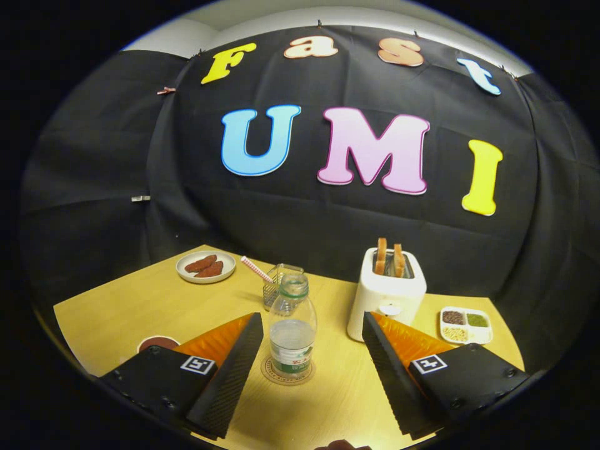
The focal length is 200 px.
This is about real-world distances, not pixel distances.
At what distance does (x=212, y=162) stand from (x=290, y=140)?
360mm

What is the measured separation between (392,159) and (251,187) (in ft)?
1.651

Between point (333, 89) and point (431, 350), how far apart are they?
0.820m

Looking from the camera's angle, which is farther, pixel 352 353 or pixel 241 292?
pixel 241 292

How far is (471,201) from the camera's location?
0.499m

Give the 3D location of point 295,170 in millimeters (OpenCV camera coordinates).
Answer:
(-18, -213, 673)

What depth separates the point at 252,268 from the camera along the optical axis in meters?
0.409

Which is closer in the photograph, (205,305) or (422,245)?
(205,305)

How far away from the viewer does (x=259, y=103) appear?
0.672m

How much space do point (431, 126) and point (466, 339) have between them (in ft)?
2.337

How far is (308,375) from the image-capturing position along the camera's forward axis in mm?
234

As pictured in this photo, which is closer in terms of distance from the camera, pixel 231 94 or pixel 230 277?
pixel 230 277

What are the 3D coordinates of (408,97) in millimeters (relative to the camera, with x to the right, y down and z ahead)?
(361, -518, 503)

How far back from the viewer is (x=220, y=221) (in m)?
0.830

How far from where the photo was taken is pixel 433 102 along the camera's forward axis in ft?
1.557

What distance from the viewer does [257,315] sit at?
0.436 feet

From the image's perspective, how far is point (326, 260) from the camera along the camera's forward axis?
70.0cm

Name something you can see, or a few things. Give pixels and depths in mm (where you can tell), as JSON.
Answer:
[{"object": "white toaster", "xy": [385, 294], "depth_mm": 294}, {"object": "straw", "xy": [255, 269], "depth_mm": 413}, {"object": "dark round disc", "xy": [157, 342]}, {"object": "round coaster", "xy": [282, 380], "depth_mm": 218}, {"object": "yellow wooden table", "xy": [147, 305]}, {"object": "divided tray", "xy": [465, 325], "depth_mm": 298}]
